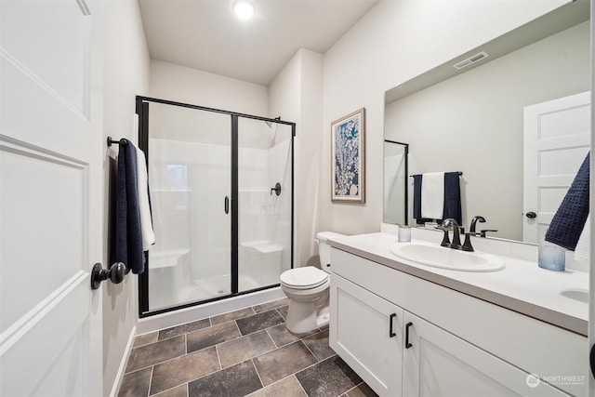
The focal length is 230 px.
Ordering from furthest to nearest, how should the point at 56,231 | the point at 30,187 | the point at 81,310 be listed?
the point at 81,310 → the point at 56,231 → the point at 30,187

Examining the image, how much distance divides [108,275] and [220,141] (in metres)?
1.77

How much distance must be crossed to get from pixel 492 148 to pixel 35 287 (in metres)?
1.75

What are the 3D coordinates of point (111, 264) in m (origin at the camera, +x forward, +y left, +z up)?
(1.18, 0.97, -0.34)

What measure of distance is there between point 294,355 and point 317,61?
274 cm

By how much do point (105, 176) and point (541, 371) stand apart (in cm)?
181

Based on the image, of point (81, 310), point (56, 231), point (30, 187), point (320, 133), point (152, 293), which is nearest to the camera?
point (30, 187)

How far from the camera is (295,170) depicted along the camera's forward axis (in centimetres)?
249

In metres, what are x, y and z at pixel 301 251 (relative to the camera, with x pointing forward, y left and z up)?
(2.47, -0.05, -0.58)

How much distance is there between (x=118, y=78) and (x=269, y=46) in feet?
5.22

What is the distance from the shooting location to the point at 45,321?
1.37ft

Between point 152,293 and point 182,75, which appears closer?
point 152,293

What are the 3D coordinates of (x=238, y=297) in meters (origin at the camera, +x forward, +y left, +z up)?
(2.18, 0.57, -0.96)

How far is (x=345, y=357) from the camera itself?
1351mm

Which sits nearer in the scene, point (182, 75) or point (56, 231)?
point (56, 231)

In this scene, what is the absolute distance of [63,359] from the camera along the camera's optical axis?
1.61 feet

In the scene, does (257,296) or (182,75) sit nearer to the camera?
(257,296)

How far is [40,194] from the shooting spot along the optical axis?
0.43m

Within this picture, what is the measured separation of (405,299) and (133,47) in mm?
2365

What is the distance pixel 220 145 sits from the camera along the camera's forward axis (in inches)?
88.0

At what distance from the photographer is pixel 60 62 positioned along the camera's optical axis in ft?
1.62

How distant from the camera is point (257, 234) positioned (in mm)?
2451

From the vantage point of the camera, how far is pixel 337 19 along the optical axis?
2.00m
